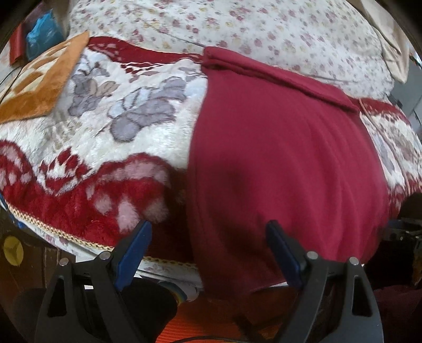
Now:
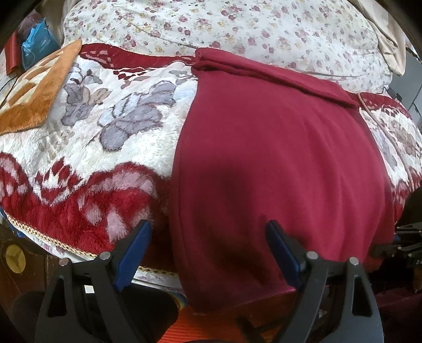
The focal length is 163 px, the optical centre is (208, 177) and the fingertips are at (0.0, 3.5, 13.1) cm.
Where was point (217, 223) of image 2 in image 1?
[230, 214]
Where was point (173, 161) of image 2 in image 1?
[187, 153]
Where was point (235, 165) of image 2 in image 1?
[245, 161]
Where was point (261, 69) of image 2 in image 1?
[267, 71]
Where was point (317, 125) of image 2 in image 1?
[319, 127]
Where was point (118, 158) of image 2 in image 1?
[131, 149]
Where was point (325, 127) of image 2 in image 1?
[327, 129]
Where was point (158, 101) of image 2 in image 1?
[171, 96]
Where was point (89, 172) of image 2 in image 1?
[99, 161]
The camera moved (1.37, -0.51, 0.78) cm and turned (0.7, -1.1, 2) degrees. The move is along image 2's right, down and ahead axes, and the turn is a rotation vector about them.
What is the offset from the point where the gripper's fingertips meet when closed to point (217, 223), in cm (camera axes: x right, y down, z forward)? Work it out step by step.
In image 1: (230, 214)
Lens distortion: small
Without the rotation = (230, 214) rotated by (-0.7, 1.1, -2) degrees = (235, 215)
Disparity in x = 235 - 217 = 18 px
Pixels from centre = 235 - 208 = 27 px
Depth = (focal length × move right - pixels from centre × move ahead) / disparity = (163 × 1.37 - 27 × 0.78) / 18 = (223.31 - 21.06) / 18 = 202.25 / 18 = 11.2 cm
Right of the camera ≈ 0.7 cm
Down from the camera ≈ 3.3 cm
From the fingertips = (right, down, depth) - fingertips = (0.7, 3.3, 11.2) - (0.0, 3.5, 13.1) = (0.7, -0.2, -1.9) cm
Between the fingers? yes
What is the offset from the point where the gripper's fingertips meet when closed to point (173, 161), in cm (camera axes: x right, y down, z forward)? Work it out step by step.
In image 1: (187, 153)
Lens distortion: small
Without the rotation = (187, 153) rotated by (-0.7, 1.1, -2) degrees = (189, 156)
Disparity in x = 189 - 173 = 16 px
Pixels from centre = 189 - 208 = -19 px
Depth = (focal length × move right - pixels from centre × move ahead) / disparity = (163 × 1.37 - (-19) × 0.78) / 16 = (223.31 - (-14.82)) / 16 = 238.13 / 16 = 14.9 cm
Right of the camera = (x - centre x) × depth / focal length = (173 - 208) × 14.9 / 163 = -3.2 cm
Down from the camera = (y - centre y) × depth / focal length = (161 - 177) × 14.9 / 163 = -1.5 cm
From the fingertips = (right, down, depth) - fingertips = (-3.2, -1.5, 14.9) - (0.0, 3.5, 13.1) = (-3.2, -5.0, 1.8) cm
Between the fingers? no
